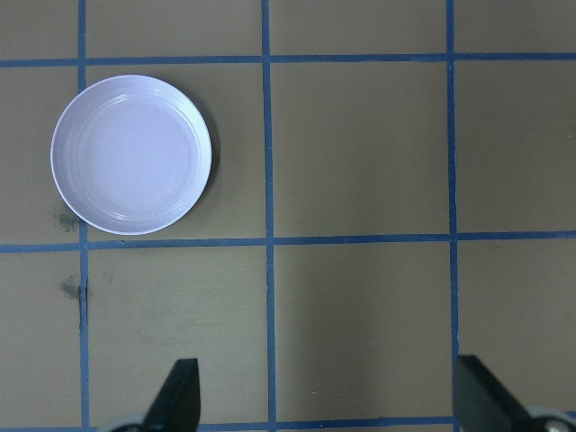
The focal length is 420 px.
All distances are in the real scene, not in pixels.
Q1. How much is the distance from the point at (463, 123) to the point at (391, 36)?
A1. About 15.0 cm

Q2. If I'm looking through this camera, how far away is the point at (81, 220)?
A2. About 53.6 cm

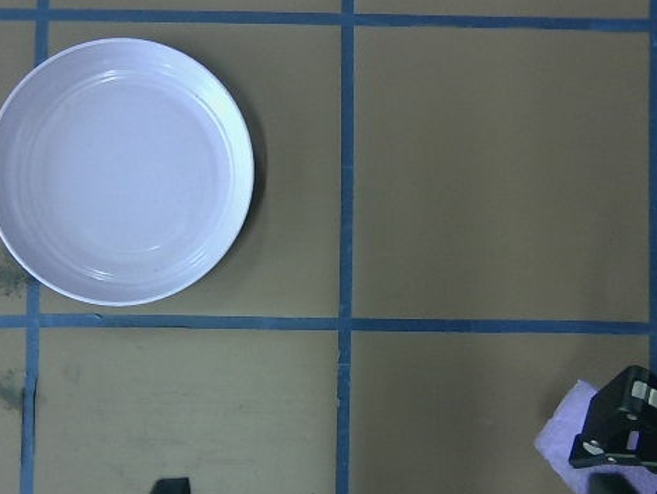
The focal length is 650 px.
Q3. How much is the distance from the point at (372, 52) to the point at (626, 154)?
A3. About 21.4 cm

Q4. If I'm looking through this camera, how far away is the point at (364, 444)?
A4. About 49.2 cm

